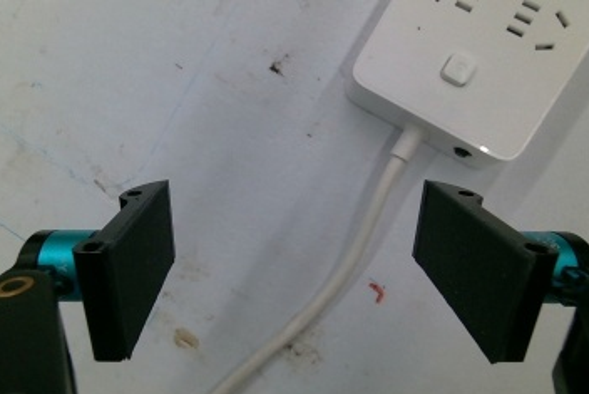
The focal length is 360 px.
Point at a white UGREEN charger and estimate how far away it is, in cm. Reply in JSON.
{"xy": [466, 66], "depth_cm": 16.4}
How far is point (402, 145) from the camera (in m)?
0.18
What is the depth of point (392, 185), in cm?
18.5
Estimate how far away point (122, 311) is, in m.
0.08
